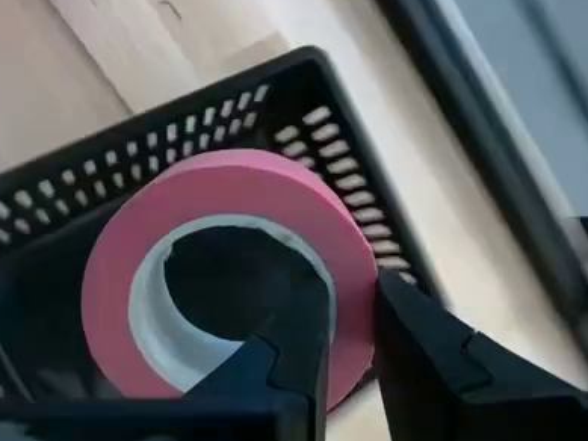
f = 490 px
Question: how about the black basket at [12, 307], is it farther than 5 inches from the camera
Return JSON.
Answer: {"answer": true}

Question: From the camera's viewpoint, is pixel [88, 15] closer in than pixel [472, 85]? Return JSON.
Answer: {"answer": true}

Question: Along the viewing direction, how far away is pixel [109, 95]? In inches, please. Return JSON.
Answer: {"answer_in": 7.7}

